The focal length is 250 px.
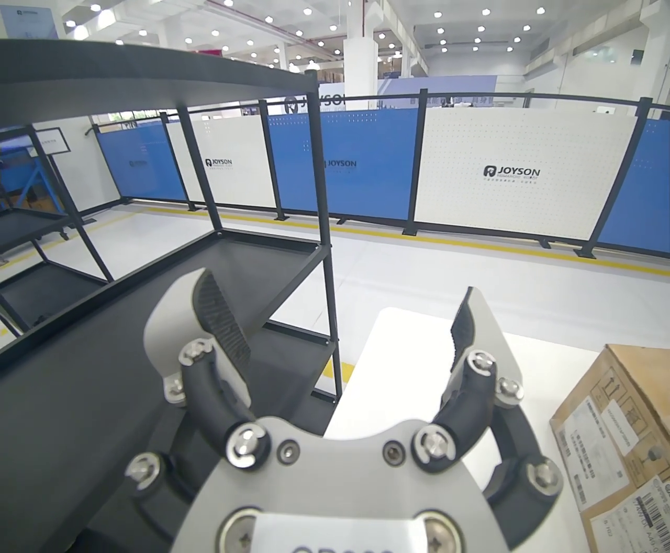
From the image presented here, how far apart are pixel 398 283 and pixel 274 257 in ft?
4.420

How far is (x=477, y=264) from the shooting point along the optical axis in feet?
6.601

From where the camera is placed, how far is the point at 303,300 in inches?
65.50

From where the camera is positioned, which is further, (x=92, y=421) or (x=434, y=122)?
(x=434, y=122)

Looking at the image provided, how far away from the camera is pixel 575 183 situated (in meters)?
1.824

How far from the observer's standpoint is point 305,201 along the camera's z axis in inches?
106.11

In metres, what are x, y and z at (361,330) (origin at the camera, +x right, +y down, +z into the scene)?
(0.128, 0.306, 1.441)

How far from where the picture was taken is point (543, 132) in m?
1.748

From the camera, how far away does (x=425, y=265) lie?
2031mm

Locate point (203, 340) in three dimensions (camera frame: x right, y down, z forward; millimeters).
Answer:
(-44, 20, 79)

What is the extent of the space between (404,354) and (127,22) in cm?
546.4

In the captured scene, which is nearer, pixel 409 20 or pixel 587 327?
pixel 587 327

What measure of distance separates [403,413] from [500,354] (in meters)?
0.339

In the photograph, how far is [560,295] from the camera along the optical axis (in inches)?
64.52

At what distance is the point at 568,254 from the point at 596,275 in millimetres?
329

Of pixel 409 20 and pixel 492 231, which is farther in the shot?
pixel 409 20

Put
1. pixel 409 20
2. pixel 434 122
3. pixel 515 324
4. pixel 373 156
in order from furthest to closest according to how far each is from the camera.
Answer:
pixel 409 20, pixel 373 156, pixel 434 122, pixel 515 324

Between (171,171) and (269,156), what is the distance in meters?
1.472

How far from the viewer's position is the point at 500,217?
217.3 centimetres

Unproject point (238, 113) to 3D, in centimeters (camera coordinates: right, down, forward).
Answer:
(-105.5, -171.2, 254.1)

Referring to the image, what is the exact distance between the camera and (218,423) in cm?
6.1

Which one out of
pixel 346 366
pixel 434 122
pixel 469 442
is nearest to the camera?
pixel 469 442

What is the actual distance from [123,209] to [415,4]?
5.502m
